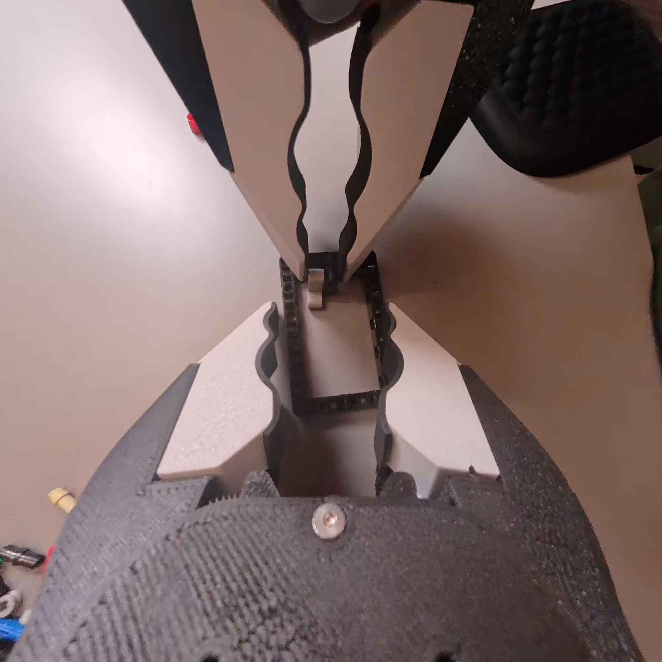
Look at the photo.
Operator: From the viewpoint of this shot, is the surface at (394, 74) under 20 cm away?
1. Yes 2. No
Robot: 1.
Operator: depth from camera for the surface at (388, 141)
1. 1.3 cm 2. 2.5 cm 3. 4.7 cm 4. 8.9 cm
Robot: 4.
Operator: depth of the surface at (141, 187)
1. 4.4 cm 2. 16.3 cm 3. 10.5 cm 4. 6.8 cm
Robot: 2.
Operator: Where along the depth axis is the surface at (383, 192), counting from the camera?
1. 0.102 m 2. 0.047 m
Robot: 1.
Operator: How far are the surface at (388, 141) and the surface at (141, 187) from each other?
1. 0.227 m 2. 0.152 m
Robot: 2.
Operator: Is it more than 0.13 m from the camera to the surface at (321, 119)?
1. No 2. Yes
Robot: 2.
